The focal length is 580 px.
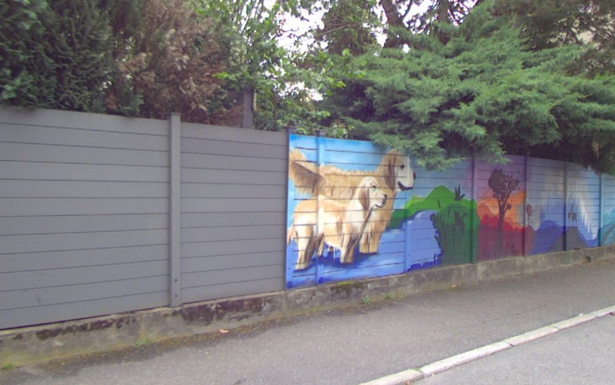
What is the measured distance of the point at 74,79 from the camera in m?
5.16

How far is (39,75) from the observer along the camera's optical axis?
4.83 metres

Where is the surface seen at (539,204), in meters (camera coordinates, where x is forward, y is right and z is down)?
(11.25, 4.44, 0.22)

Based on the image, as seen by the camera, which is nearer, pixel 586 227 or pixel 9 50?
pixel 9 50

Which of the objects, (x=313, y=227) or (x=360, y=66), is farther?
(x=360, y=66)

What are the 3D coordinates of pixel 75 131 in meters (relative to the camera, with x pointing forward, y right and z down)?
(5.09, -2.08, -0.53)

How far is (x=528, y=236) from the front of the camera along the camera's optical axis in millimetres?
10878

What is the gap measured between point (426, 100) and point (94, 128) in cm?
454

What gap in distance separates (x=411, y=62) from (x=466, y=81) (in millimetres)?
971

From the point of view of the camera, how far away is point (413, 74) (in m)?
8.89

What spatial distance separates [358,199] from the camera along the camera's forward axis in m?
7.72

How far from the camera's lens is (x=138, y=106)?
233 inches

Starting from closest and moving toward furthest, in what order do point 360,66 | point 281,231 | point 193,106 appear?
point 193,106
point 281,231
point 360,66

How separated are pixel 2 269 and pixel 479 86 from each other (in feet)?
21.0

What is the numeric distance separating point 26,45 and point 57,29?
15.5 inches

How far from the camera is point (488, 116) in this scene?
26.3 ft

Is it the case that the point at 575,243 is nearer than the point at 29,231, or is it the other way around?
the point at 29,231

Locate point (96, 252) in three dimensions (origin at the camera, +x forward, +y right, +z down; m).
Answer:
(5.21, -1.93, 0.53)

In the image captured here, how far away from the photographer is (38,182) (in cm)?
486

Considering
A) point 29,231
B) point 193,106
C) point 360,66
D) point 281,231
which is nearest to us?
point 29,231

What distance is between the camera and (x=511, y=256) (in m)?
10.3

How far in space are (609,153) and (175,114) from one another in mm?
8841

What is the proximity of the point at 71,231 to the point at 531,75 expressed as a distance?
253 inches
